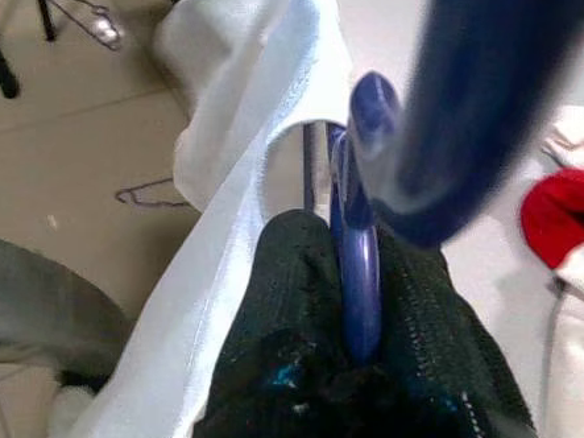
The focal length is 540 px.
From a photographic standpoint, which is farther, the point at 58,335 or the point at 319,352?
the point at 58,335

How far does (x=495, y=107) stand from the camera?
0.198 ft

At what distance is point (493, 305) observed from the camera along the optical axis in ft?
1.059

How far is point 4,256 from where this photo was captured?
43.0 centimetres

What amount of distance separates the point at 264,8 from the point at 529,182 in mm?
253

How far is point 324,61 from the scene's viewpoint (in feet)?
0.423

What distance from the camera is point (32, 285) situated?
0.447 meters

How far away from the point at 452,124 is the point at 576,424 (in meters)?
0.258

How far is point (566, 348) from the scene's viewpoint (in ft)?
0.939

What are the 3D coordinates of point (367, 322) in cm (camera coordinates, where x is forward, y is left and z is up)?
(6.6, -0.9, -1.3)

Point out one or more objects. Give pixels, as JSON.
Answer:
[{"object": "blue hanger", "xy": [488, 36]}]

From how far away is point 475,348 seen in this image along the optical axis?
0.204 feet

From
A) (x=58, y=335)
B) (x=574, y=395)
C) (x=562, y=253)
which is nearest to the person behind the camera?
(x=574, y=395)

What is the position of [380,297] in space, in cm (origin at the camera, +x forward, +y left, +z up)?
(6.9, -1.2, -1.0)

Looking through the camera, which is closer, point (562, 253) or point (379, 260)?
point (379, 260)

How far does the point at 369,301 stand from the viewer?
0.067m

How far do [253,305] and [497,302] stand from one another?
11.44 inches
